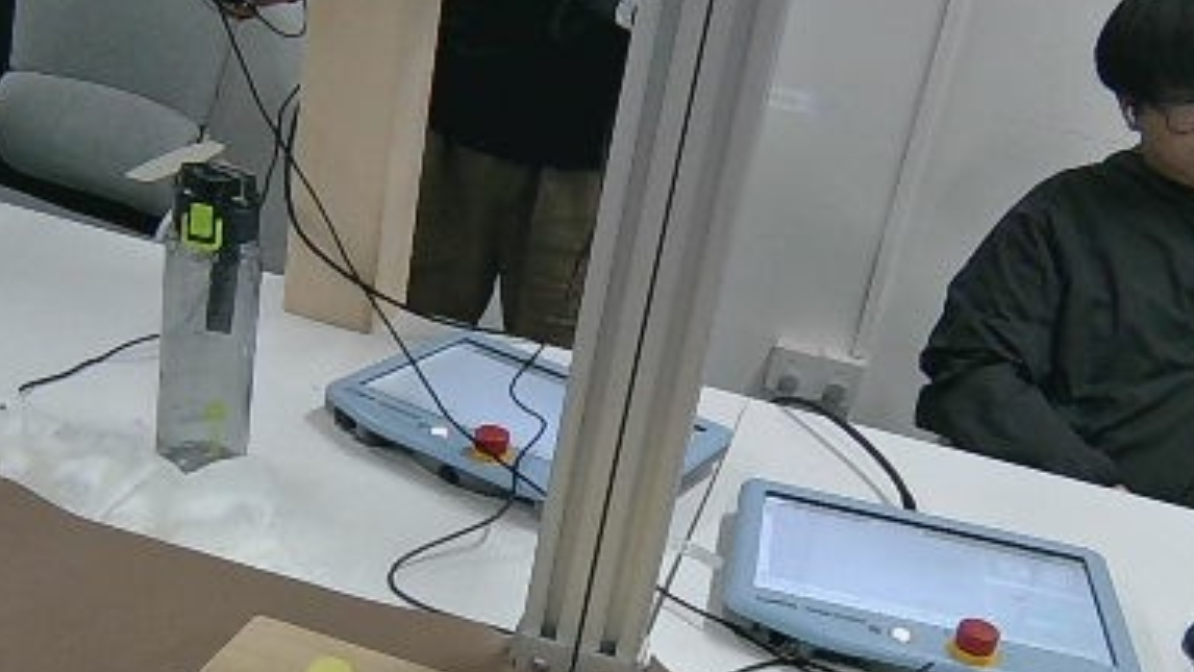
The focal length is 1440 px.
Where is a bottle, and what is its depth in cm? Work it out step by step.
Location: (214, 267)
Opposite edges: (164, 315), (255, 319)
Apparent size = sqrt((255 - 164)^2 + (319 - 315)^2) = 91 px
Real size: about 6.4 cm
Depth = focal length * real size / apparent size = 1440 * 6.4 / 91 = 101.3 cm
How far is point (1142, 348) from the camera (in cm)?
171.2
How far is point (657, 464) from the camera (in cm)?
68.9
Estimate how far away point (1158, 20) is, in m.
1.669
